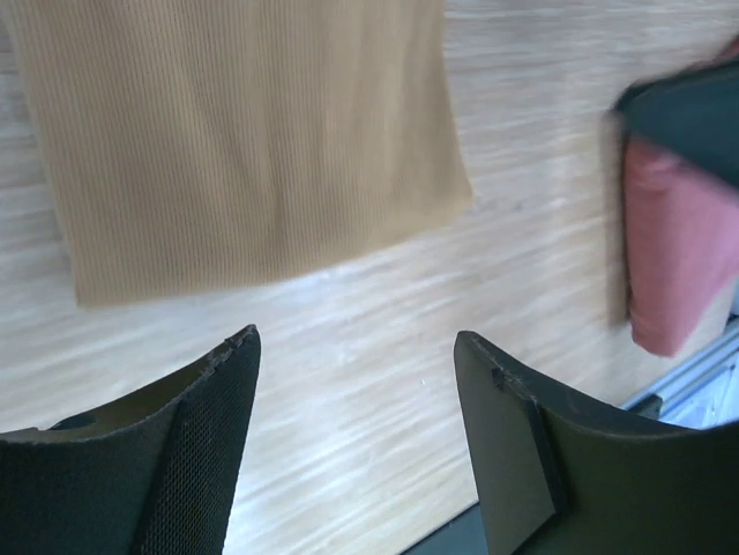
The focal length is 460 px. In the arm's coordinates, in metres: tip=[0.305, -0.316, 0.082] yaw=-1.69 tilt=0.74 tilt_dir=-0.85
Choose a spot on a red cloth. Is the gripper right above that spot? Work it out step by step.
Red cloth: pixel (681, 211)
Going straight down, the gripper lands at: (296, 286)
Error right in the picture ~ 0.265 m
Error up in the picture ~ 0.011 m
Picture right, in the arm's axes = (cos(yaw), sin(yaw)) = (cos(-1.69), sin(-1.69)) = (-0.119, -0.993)
Picture up, in the arm's axes = (-sin(yaw), cos(yaw)) = (0.993, -0.119)
Move = error right * picture right + error up * picture up = 0.265 * (-0.119, -0.993) + 0.011 * (0.993, -0.119) = (-0.021, -0.264) m
Target = tip + move = (0.305, -0.316) + (-0.021, -0.264) = (0.284, -0.580) m
Length of the move = sqrt((-0.021)**2 + (-0.264)**2) = 0.265 m
Lined up (within 0.02 m)? 0.265 >= 0.02, so no
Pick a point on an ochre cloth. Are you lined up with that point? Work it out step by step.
Ochre cloth: pixel (232, 143)
Going straight down, the gripper lands at: (296, 286)
Error right in the picture ~ -0.019 m
Error up in the picture ~ 0.058 m
Picture right, in the arm's axes = (cos(yaw), sin(yaw)) = (cos(-1.69), sin(-1.69)) = (-0.119, -0.993)
Picture up, in the arm's axes = (-sin(yaw), cos(yaw)) = (0.993, -0.119)
Move = error right * picture right + error up * picture up = -0.019 * (-0.119, -0.993) + 0.058 * (0.993, -0.119) = (0.060, 0.012) m
Target = tip + move = (0.305, -0.316) + (0.060, 0.012) = (0.365, -0.304) m
Length of the move = sqrt(0.060**2 + 0.012**2) = 0.061 m
Lined up (within 0.02 m)? 0.061 >= 0.02, so no
